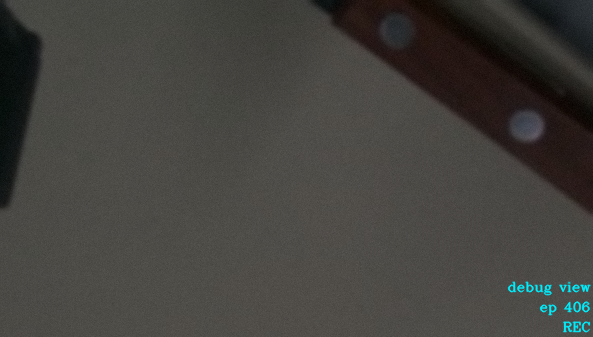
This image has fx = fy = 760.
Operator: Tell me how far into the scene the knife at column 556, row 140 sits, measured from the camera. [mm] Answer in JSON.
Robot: {"result_mm": 128}
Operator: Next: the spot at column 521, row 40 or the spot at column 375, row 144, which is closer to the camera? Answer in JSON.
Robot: {"result": "spot at column 521, row 40"}
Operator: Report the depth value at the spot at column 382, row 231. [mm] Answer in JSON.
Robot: {"result_mm": 159}
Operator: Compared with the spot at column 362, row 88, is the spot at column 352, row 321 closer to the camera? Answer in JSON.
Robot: {"result": false}
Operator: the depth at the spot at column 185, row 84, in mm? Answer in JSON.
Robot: {"result_mm": 155}
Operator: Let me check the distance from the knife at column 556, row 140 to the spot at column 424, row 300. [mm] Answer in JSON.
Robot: {"result_mm": 54}
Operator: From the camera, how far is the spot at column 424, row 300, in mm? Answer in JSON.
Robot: {"result_mm": 165}
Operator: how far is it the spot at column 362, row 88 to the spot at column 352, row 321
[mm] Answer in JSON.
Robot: {"result_mm": 58}
